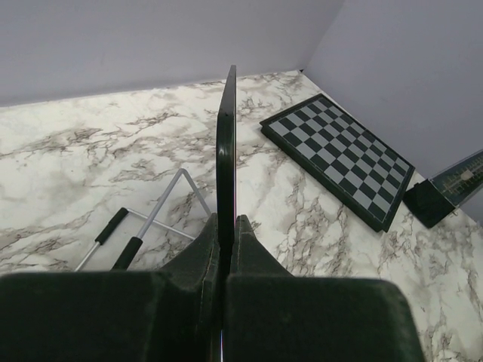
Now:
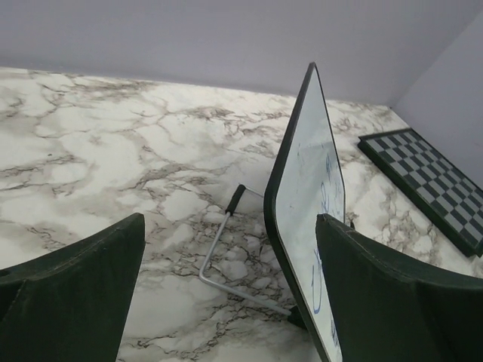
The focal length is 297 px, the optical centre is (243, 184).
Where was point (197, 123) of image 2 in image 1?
[46, 159]
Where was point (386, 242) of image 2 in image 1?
[292, 246]
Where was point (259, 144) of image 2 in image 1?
[135, 166]
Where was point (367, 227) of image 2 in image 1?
[270, 234]
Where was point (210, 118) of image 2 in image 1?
[66, 146]
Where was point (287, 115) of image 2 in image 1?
[175, 114]
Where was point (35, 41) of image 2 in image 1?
out of view
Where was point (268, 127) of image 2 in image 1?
[148, 137]
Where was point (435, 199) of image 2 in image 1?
[343, 177]
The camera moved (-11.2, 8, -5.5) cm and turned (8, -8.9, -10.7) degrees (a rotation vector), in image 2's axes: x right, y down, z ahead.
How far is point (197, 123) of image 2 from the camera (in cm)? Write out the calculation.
In image 1: (46, 159)
Lens distortion: small
With the camera's turn undone = (46, 159) rotated by (-8, 8.9, 10.7) degrees = (111, 172)
Shift in x = 111 - 197 = -86 px
Pixels from centre = 111 - 243 = -132 px
Depth = (focal length × move right - pixels from centre × move ahead) / shift = (297 × (-11.2) - (-132) × (-5.5)) / (-86) = (-3326.4 - 726) / (-86) = -4052.4 / (-86) = 47.1 cm
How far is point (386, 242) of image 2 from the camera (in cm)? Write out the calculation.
In image 1: (292, 246)
Lens distortion: small
With the camera's turn undone = (292, 246) rotated by (-8, 8.9, 10.7) degrees = (326, 307)
Shift in y = 307 - 242 = 65 px
Pixels from centre = 307 - 184 = 123 px
Depth = (focal length × move down - pixels from centre × move ahead) / shift = (297 × 8 - 123 × (-5.5)) / 65 = (2376 - (-676.5)) / 65 = 3052.5 / 65 = 47.0 cm
